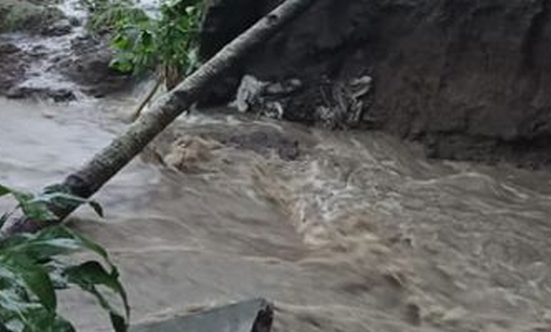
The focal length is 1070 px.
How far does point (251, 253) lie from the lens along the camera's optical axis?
6878mm

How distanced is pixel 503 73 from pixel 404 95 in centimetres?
98

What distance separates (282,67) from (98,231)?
353cm

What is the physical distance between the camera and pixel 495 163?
885cm

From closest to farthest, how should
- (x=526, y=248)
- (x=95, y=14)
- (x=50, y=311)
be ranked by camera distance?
(x=50, y=311) < (x=526, y=248) < (x=95, y=14)

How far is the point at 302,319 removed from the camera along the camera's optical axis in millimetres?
5544

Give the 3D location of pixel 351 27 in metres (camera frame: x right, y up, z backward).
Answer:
(0.70, 1.29, -9.94)

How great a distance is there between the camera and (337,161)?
8.87 m

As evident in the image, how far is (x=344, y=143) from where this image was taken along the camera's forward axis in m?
9.34

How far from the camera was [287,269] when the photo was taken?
6.52 m

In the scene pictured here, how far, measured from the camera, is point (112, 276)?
3062 millimetres

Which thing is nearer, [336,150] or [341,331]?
[341,331]

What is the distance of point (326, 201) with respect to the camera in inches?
314

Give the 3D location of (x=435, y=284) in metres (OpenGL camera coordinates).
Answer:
(0.97, -0.72, -6.49)

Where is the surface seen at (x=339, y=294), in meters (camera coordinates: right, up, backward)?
(0.37, -0.74, -6.18)

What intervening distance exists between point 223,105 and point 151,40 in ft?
4.03

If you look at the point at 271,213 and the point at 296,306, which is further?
the point at 271,213

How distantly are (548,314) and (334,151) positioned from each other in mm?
3385

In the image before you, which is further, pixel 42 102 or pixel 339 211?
pixel 42 102

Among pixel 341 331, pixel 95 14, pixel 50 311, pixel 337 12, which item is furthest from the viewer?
pixel 95 14

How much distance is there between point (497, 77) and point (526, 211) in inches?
64.8

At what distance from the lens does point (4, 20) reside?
12.3 m

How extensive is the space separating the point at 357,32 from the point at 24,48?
394 cm
